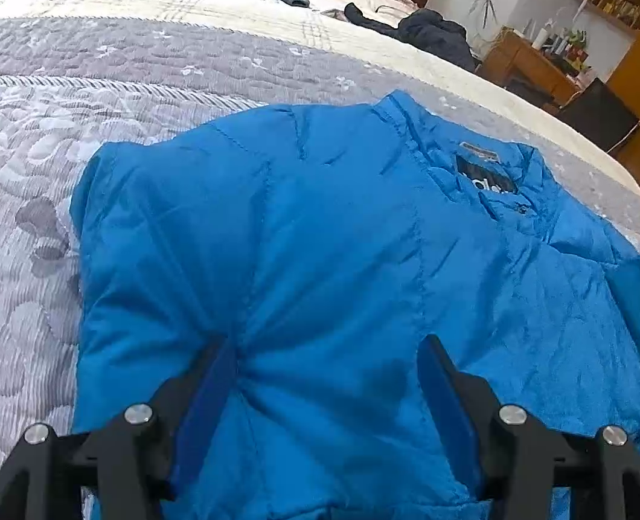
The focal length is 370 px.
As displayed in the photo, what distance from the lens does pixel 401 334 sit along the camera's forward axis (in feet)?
0.428

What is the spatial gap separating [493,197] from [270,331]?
0.215 metres

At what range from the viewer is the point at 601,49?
186.0cm

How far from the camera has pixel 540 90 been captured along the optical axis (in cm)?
181.6

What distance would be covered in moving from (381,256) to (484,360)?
0.205 feet

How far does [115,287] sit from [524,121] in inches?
23.26

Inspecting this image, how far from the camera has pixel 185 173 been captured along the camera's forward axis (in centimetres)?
13.3

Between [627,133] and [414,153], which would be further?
[627,133]

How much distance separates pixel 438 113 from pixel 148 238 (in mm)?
341

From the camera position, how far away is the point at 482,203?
250 millimetres

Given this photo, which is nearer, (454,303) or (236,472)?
(236,472)

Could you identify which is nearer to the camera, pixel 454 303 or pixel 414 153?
pixel 454 303

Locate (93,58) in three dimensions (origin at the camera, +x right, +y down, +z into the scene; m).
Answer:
(-0.201, -0.176, 0.245)

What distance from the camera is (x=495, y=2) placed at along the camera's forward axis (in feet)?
6.790

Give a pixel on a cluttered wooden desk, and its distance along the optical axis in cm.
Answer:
[535, 61], 191.9 cm

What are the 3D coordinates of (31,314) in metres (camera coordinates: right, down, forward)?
(-0.127, 0.024, 0.126)

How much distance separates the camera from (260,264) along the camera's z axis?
127 millimetres

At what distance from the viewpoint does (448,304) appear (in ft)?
0.467
